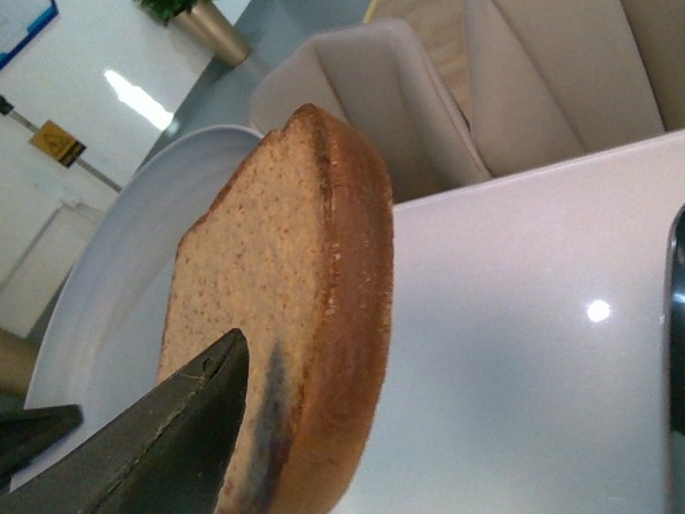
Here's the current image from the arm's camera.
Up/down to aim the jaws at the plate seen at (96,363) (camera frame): Down
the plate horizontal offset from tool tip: 17.9 cm to the left
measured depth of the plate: 27.7 cm
